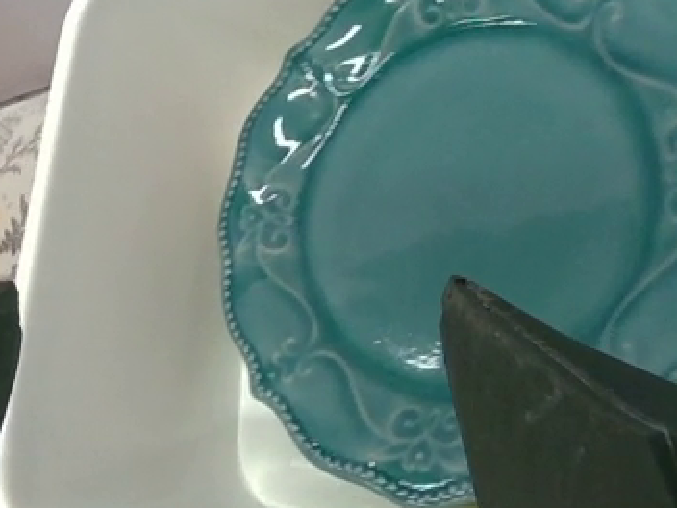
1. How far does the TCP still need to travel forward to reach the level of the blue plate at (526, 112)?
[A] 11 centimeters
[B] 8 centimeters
[A]
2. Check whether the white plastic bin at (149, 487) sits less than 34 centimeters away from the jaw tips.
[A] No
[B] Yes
[B]
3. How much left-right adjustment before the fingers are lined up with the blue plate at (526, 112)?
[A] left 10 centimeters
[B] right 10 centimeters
[B]
